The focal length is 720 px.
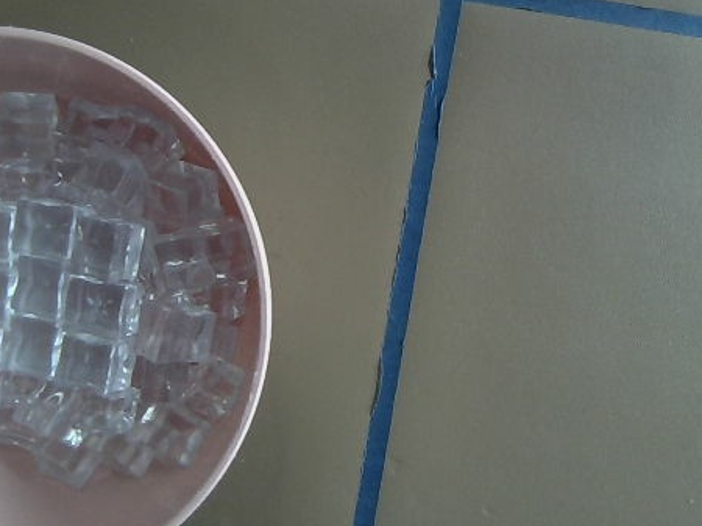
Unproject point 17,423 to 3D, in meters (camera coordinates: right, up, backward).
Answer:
(-0.141, -0.068, -0.320)

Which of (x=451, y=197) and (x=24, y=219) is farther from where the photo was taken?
(x=451, y=197)

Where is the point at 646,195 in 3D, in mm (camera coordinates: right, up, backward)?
(141, 32, -334)

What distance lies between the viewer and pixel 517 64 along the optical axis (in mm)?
334

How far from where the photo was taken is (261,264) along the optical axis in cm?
26.8

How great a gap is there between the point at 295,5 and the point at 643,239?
200 millimetres

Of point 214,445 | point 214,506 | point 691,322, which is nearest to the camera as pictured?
point 214,445

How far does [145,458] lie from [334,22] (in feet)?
0.698

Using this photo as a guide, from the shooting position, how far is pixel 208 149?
0.263 m

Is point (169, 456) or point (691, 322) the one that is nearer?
point (169, 456)

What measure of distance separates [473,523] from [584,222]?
0.509 ft

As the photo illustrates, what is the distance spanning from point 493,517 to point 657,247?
15.2 cm

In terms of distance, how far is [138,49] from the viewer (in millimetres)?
349

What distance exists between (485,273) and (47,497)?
0.216m

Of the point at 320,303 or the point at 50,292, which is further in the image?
the point at 320,303

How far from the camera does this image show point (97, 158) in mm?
304

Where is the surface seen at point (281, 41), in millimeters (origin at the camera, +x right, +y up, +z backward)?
(-33, 106, -343)

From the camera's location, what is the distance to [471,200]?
0.342m

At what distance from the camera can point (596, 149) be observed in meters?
0.334

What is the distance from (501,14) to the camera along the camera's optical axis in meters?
0.333

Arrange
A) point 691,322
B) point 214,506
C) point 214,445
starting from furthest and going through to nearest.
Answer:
point 214,506, point 691,322, point 214,445

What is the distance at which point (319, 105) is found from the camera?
1.128 feet

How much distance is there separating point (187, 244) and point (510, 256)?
0.149 meters
